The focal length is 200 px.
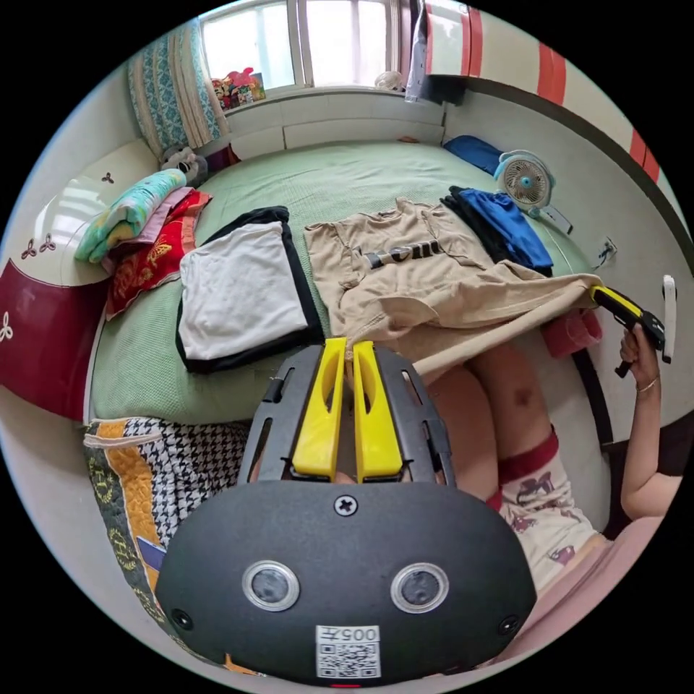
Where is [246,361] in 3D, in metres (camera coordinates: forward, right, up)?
(0.352, -0.194, -0.019)

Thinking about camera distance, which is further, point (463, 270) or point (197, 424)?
point (463, 270)

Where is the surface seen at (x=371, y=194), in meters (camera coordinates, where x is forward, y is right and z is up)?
(0.597, 0.078, 0.561)

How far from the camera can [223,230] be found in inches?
16.51

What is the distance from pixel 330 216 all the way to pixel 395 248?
0.760 ft

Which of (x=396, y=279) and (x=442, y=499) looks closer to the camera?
(x=442, y=499)

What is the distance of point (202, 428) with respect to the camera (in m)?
0.422

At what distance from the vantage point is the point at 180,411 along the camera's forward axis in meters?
0.342

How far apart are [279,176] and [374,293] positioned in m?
0.899

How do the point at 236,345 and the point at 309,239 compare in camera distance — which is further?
the point at 309,239

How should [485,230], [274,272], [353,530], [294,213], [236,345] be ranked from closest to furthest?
[353,530] → [236,345] → [274,272] → [485,230] → [294,213]

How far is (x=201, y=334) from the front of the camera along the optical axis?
32.2 centimetres

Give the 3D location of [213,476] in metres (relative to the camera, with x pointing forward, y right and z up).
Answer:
(0.410, -0.368, -0.340)

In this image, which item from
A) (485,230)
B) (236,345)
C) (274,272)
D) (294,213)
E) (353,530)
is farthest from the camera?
(294,213)

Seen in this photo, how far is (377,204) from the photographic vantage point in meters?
0.566

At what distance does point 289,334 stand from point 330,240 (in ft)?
0.964

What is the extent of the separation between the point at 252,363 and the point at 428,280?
0.424 metres

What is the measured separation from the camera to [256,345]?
355 mm

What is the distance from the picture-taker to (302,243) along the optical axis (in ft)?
1.598

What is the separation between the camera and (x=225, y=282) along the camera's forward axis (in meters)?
0.372

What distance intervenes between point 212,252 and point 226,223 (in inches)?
12.96

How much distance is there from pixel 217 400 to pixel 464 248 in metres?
0.728

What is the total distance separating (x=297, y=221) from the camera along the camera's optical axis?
0.532m
